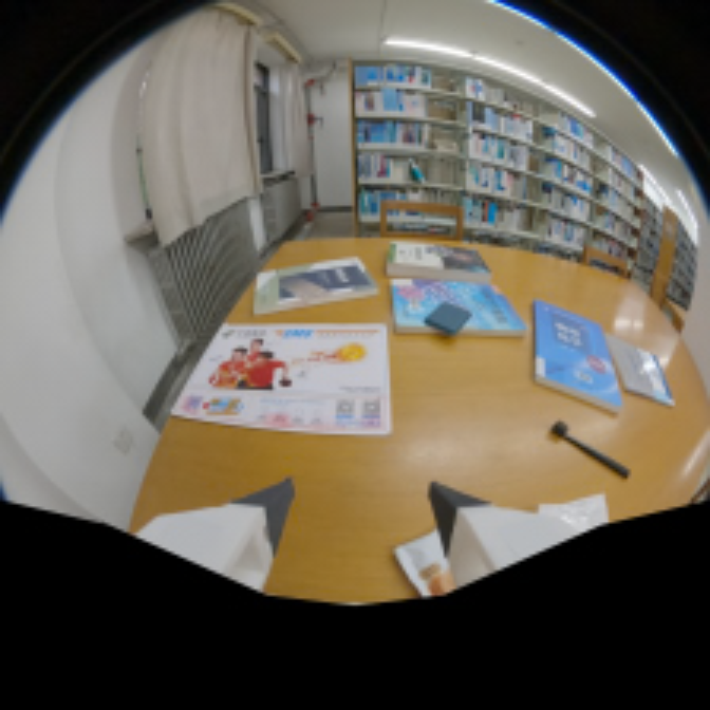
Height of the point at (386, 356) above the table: 0 mm.
